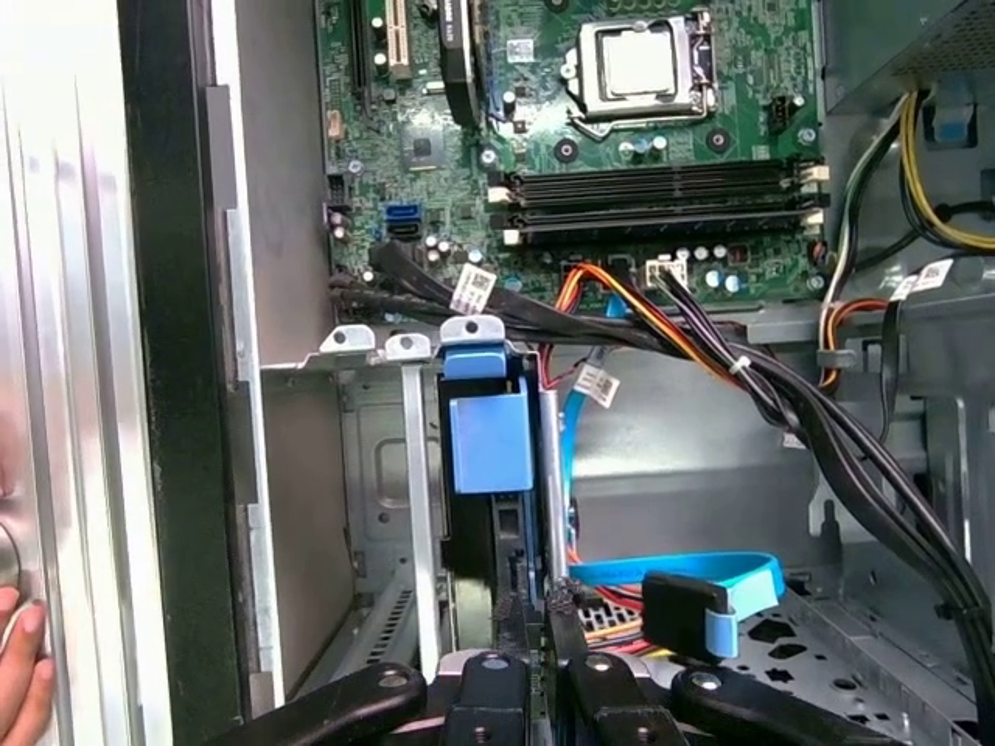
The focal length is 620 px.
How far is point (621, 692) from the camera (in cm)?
9.9
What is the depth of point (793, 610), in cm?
28.6
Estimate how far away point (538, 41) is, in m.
0.304
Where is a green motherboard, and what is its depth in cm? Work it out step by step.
Location: (395, 146)
Endpoints: (325, 152), (820, 152)
Span in the image = 820 - 325 = 495 px
True span ~ 24.5 cm
Depth = focal length * true span / span in the image = 620 * 24.5 / 495 = 30.7 cm
